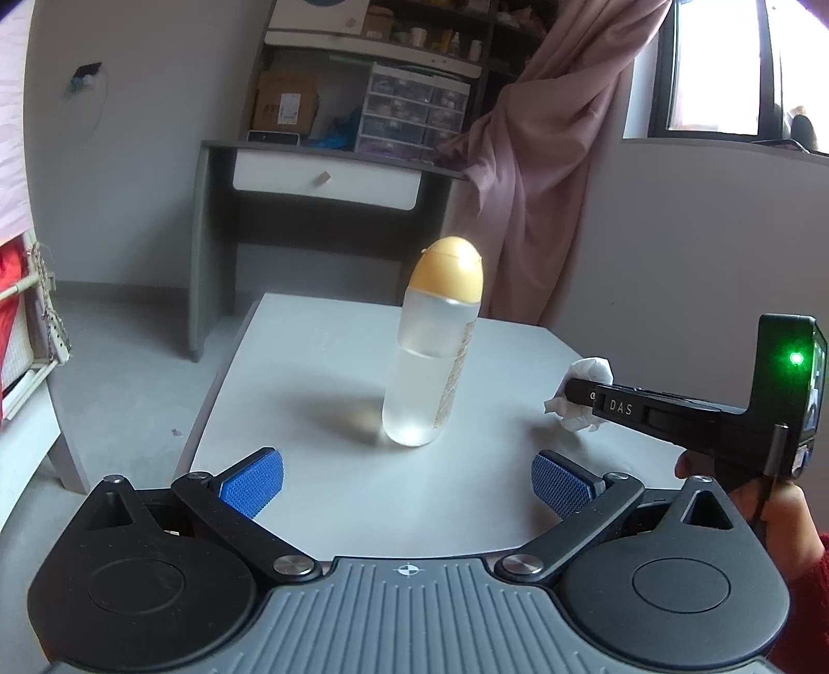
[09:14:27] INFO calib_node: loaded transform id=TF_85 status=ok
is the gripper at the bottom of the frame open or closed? The gripper is open.
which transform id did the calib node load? The calib node loaded transform TF_85.
the rounded yellow cap at <448, 270> how wide
Answer in cm. Reply in plain English. The physical width of the rounded yellow cap at <448, 270> comes out to 3.7 cm.
Do you think the white tissue wad at <593, 369> or the grey table at <290, 363> is closer to the camera? Reply in plain English. Between the grey table at <290, 363> and the white tissue wad at <593, 369>, the nearer to the camera turns out to be the white tissue wad.
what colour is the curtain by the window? Dusty pink
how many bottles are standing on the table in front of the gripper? There is one bottle on the table.
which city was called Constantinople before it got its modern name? Istanbul was formerly called Constantinople.
